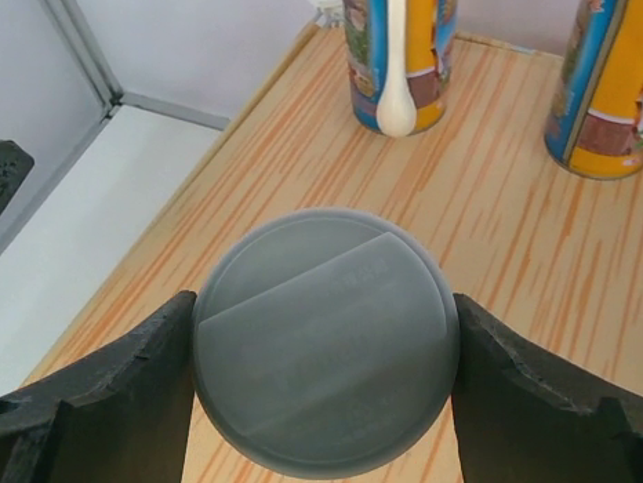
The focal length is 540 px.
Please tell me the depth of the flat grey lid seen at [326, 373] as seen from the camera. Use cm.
It's roughly 12.6 centimetres from the lens.
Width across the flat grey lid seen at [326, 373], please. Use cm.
About 6.2 centimetres across.
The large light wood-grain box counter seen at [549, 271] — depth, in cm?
Roughly 29.0 centimetres from the viewpoint.
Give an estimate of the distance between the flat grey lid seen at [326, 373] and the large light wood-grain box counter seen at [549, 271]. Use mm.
Estimated: 203 millimetres.
